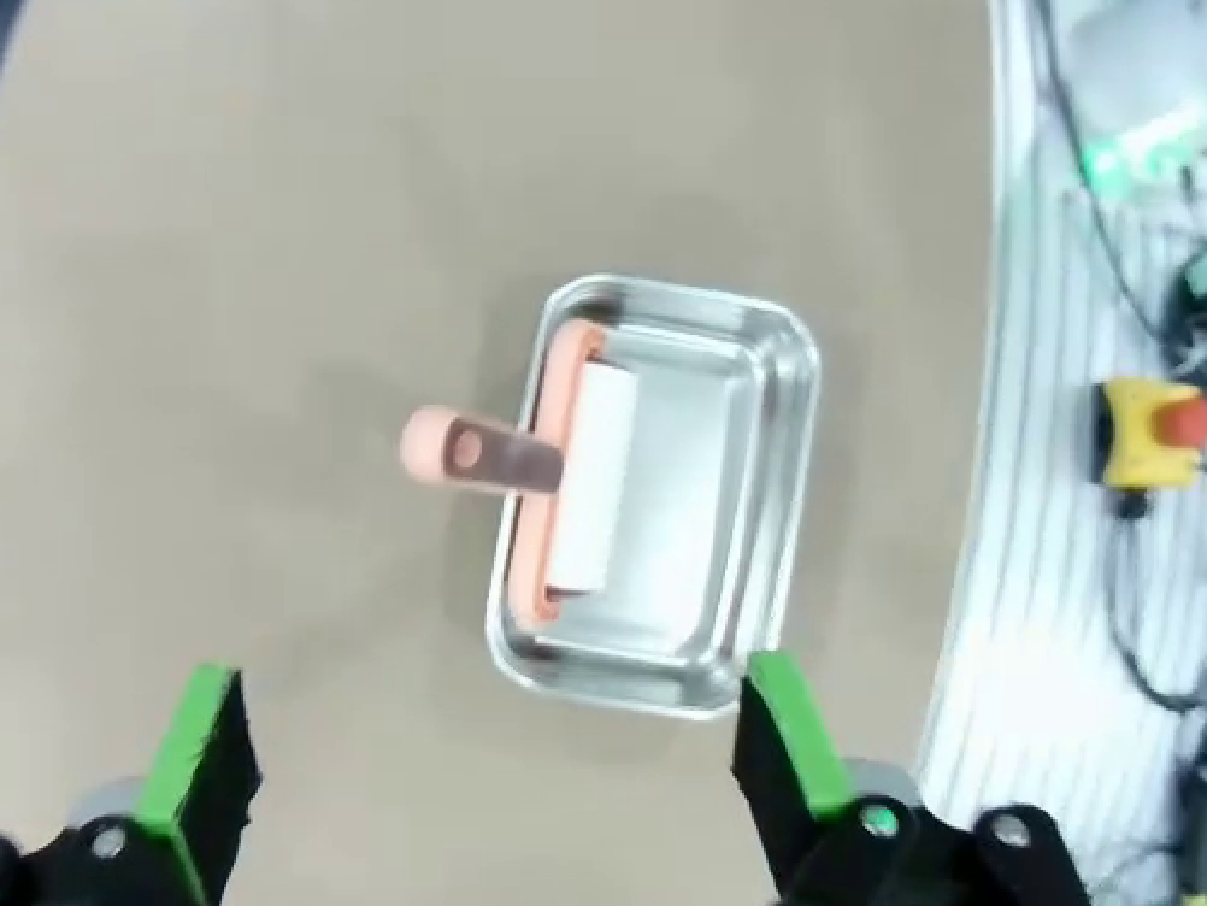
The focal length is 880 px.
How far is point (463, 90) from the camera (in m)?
0.44
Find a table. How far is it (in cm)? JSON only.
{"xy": [311, 112], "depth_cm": 44.2}
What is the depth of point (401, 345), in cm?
43.3
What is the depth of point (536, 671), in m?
0.38
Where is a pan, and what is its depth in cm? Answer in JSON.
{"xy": [656, 497], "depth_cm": 42.4}
